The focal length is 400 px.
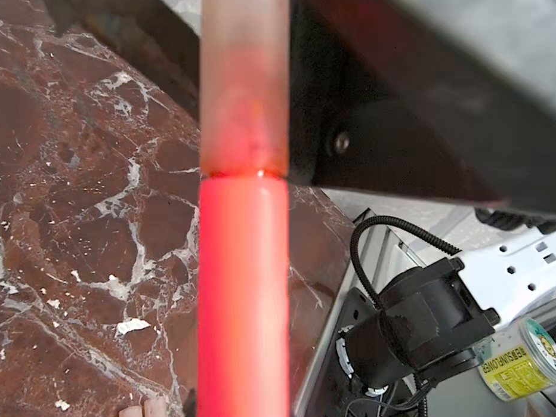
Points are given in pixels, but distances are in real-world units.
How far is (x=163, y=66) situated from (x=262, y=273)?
0.140ft

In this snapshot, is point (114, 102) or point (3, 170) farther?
point (114, 102)

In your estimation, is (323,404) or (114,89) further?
(114,89)

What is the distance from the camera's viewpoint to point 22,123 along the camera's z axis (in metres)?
0.36

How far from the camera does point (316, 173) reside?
4.21 inches

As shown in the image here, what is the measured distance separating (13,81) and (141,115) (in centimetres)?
13.9

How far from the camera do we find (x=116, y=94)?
0.47 meters

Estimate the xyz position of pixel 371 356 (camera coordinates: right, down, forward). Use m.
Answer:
(0.089, 0.135, 0.408)

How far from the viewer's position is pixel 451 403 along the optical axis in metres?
0.53

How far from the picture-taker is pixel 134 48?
72mm

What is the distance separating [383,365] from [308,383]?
0.244ft

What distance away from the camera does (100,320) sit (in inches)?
11.82

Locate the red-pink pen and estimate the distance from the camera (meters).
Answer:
(243, 313), 0.061 meters

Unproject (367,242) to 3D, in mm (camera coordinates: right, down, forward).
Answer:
(135, 48, 639)

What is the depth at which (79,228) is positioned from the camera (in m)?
0.33

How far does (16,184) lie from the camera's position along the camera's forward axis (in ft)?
1.04

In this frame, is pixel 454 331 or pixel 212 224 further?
pixel 454 331

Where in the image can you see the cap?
(243, 58)

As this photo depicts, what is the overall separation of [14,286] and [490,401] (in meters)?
0.61
